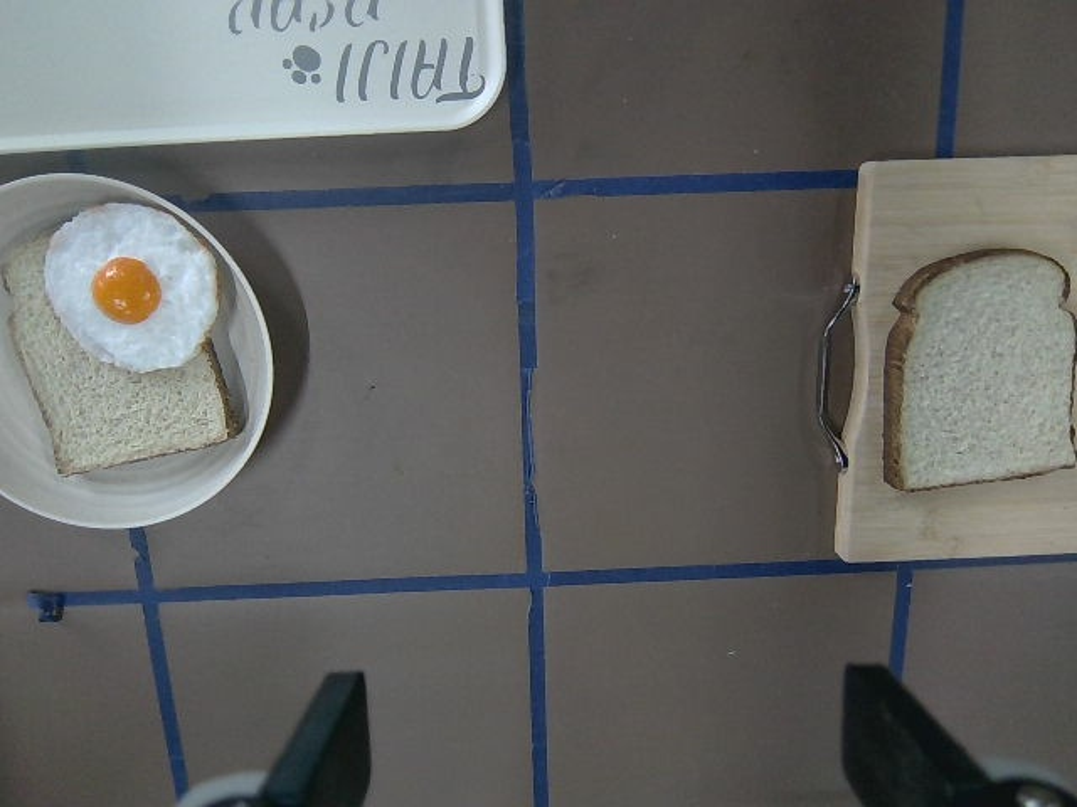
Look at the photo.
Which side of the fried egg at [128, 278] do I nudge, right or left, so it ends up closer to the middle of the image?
Left.

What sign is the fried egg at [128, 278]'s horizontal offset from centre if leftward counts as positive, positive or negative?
Positive.

